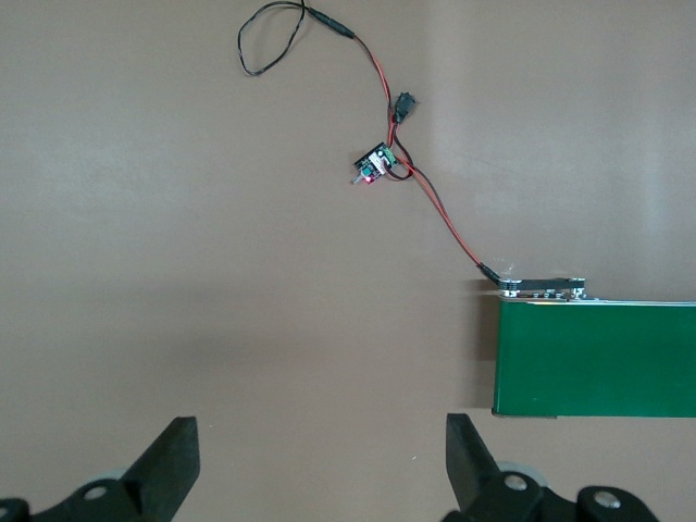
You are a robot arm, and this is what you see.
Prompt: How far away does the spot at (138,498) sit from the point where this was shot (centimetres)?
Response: Depth: 11.0 cm.

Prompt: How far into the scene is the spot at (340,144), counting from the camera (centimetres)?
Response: Maybe 57.4 cm.

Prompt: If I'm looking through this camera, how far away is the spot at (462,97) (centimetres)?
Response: About 56.5 cm.

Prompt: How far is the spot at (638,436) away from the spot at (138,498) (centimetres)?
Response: approx 72.2 cm

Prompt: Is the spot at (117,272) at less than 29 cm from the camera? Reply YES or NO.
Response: NO

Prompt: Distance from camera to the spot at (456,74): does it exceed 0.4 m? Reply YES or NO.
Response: YES

